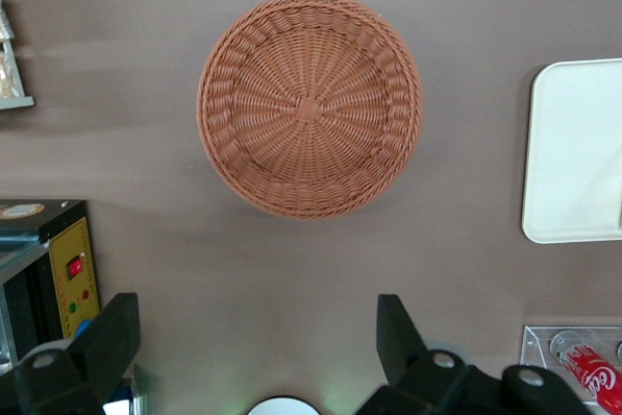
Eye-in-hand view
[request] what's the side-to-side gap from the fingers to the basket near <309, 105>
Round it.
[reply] right by 4 centimeters
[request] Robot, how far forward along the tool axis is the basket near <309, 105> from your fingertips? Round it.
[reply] 42 centimeters
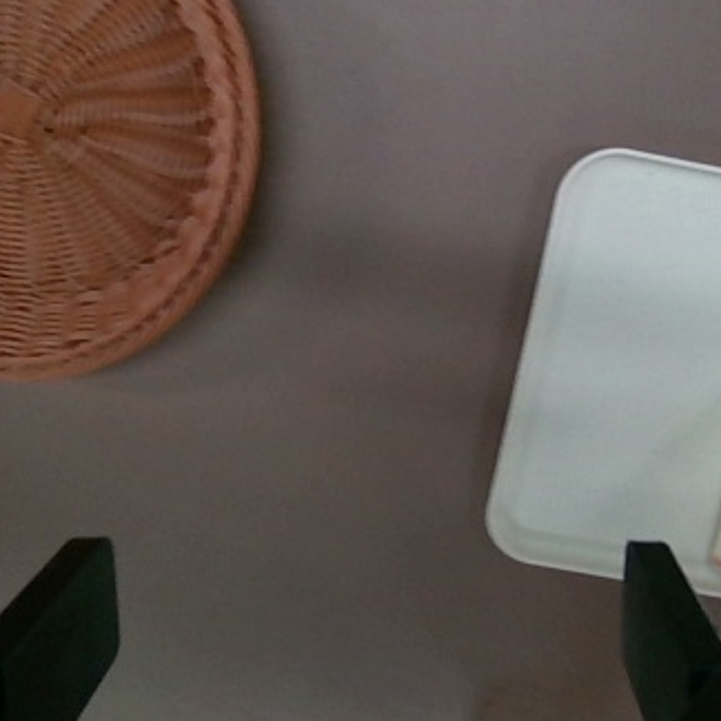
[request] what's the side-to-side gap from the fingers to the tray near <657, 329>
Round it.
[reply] right by 14 centimeters
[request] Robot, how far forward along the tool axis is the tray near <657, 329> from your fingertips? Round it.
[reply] 35 centimeters
